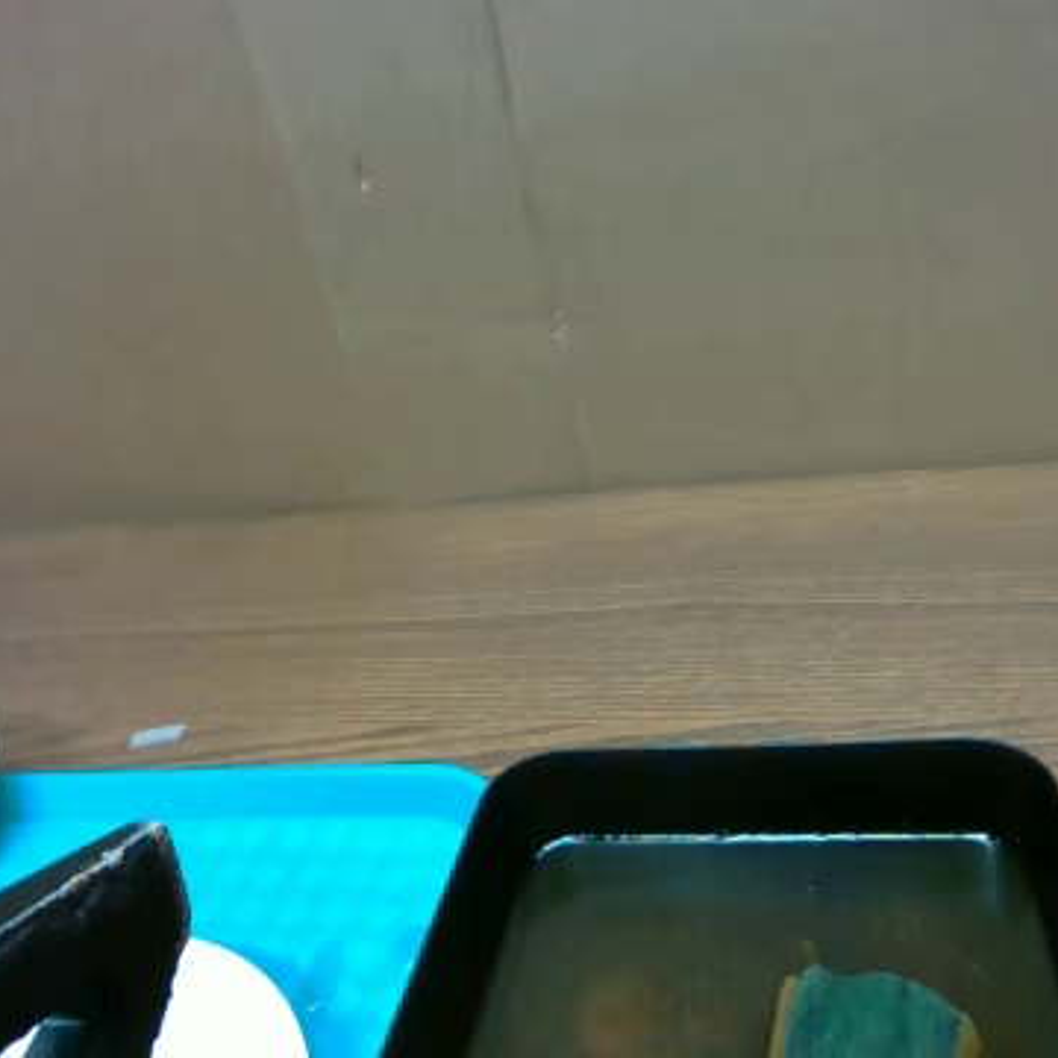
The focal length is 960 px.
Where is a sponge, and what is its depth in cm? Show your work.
Position in the image: (856, 1015)
Endpoints: (777, 1012), (962, 1012)
Size in pixels = 962 - 777 = 185 px
Actual size ≈ 5.1 cm
Depth = focal length · actual size / size in pixels = 960 · 5.1 / 185 = 26.5 cm
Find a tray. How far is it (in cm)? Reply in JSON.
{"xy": [312, 841], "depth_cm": 37.3}
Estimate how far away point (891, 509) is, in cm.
55.9
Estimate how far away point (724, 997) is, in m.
0.282
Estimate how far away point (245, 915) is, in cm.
34.3
